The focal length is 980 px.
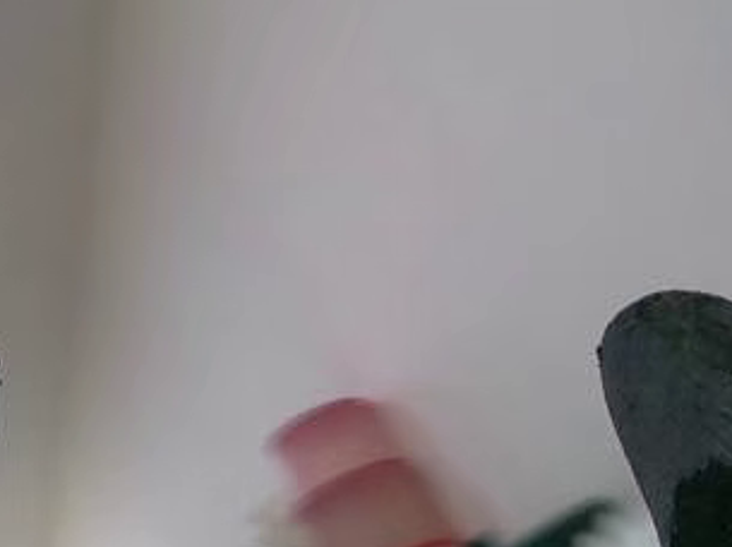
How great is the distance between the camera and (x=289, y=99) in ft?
2.709

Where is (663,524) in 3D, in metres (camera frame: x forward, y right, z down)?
(0.097, 0.027, 0.023)

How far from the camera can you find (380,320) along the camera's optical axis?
2.757 ft

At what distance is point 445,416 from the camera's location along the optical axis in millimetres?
835

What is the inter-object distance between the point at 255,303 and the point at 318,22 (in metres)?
0.273

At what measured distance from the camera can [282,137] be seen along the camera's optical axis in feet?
2.756

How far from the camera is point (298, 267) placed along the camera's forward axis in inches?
34.20

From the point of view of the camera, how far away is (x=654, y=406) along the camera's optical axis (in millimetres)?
93

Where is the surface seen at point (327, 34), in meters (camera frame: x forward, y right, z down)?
(0.788, -0.032, -0.193)

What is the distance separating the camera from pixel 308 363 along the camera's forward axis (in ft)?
2.930

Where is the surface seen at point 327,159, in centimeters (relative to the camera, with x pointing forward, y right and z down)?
(82.0, -3.4, -9.6)

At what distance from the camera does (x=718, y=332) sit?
88 millimetres

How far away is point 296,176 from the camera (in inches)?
33.17
